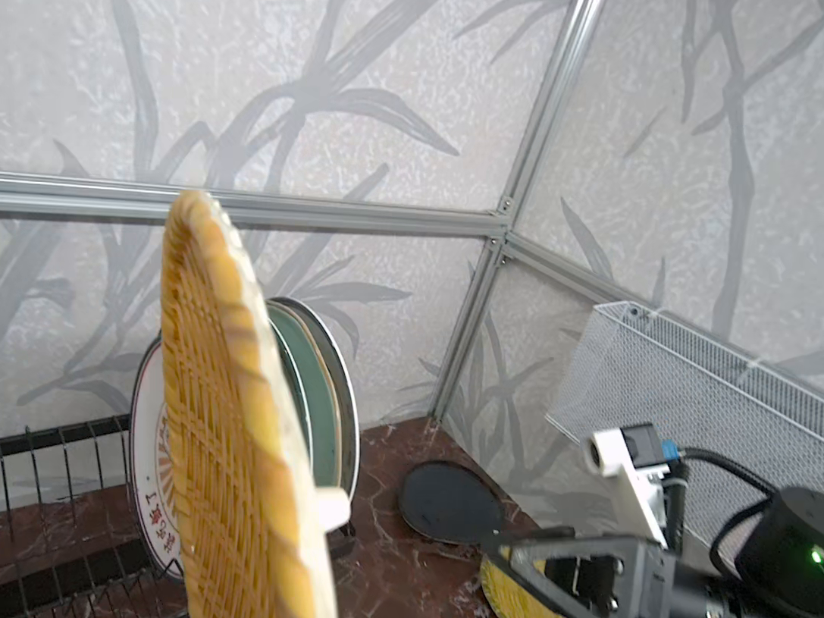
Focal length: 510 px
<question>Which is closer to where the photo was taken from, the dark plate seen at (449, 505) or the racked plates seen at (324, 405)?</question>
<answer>The racked plates.</answer>
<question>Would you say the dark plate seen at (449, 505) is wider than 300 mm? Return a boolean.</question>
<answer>False</answer>
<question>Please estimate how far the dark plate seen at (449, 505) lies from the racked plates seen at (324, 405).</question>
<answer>54.8 cm.</answer>
